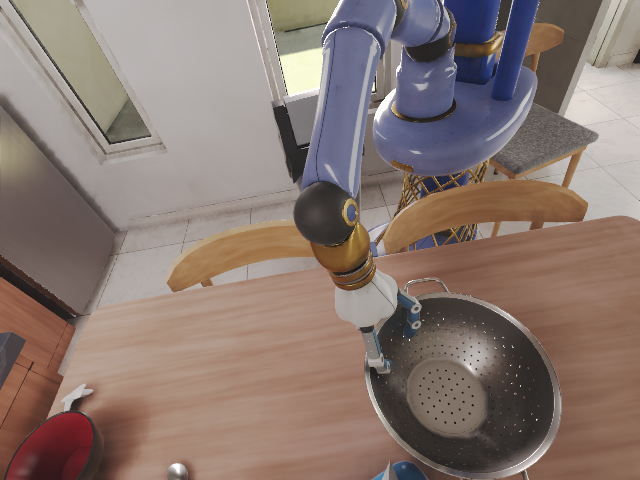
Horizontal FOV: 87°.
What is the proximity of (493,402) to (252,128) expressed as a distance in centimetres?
158.1

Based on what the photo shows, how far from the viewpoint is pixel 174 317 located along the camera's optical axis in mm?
721

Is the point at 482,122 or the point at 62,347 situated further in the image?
the point at 62,347

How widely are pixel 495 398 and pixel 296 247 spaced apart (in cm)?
52.4

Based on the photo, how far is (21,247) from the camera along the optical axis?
140.8 centimetres

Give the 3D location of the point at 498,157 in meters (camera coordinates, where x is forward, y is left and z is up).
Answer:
(1.355, -0.718, 0.332)

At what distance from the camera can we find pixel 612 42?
7.982 ft

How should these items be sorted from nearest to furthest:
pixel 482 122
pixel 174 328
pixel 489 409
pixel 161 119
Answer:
pixel 489 409, pixel 174 328, pixel 482 122, pixel 161 119

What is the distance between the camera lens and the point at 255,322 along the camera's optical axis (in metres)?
0.683

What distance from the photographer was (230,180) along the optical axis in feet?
6.352

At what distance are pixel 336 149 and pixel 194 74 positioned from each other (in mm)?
1422

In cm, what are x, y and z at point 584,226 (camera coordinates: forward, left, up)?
(71.7, -56.2, 2.9)

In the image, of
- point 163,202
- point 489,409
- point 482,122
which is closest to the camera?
point 489,409

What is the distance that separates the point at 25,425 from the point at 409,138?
0.977 meters

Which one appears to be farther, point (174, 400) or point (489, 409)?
point (174, 400)

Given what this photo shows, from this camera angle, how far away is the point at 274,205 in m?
2.075

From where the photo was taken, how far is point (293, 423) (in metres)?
0.547

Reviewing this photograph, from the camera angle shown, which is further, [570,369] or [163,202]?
[163,202]

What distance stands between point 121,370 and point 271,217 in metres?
1.408

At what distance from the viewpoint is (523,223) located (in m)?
1.691

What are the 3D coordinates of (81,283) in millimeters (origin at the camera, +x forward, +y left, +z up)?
(1691, 1197, -218)

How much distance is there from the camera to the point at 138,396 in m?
0.617

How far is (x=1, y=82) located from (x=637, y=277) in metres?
2.252
